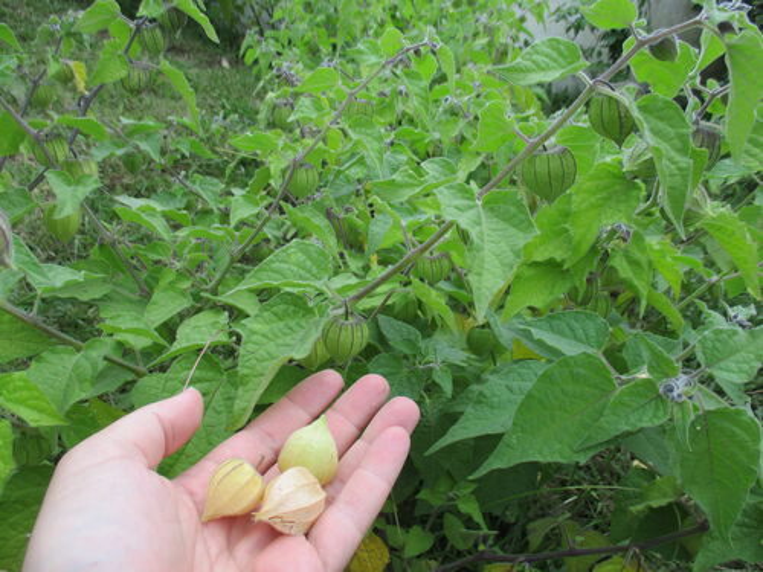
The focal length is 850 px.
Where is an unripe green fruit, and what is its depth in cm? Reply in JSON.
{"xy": [550, 173], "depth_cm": 50.4}
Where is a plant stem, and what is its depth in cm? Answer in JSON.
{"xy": [533, 148], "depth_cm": 49.2}
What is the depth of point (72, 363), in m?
0.54
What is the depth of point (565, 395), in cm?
47.5
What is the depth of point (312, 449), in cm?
53.8
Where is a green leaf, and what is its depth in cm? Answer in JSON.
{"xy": [556, 414], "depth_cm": 47.6}
